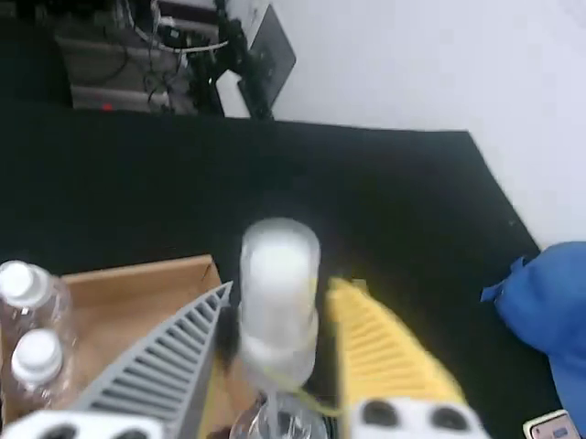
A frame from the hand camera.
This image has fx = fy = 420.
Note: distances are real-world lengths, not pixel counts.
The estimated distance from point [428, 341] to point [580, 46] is 0.460 m.
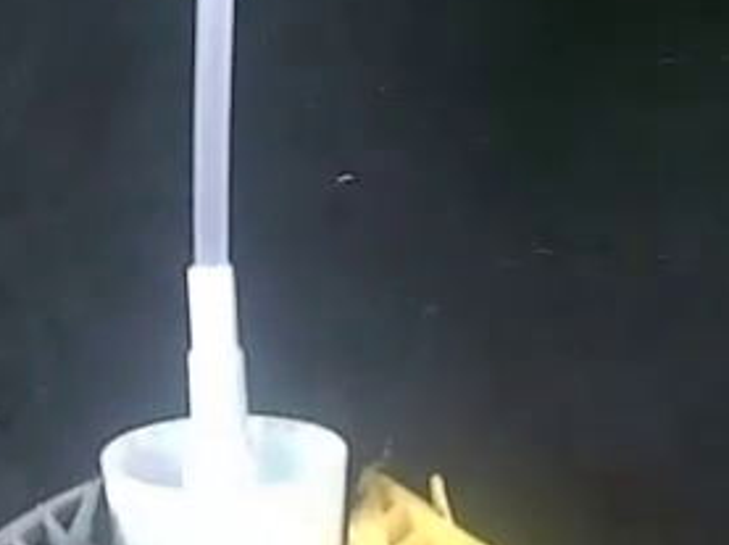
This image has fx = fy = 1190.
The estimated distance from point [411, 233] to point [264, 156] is 0.029 m.
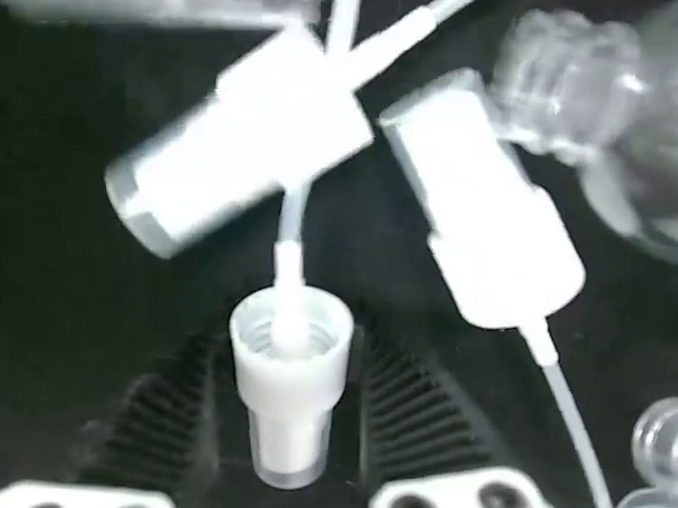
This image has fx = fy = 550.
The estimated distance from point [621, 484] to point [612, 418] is 0.021 m.
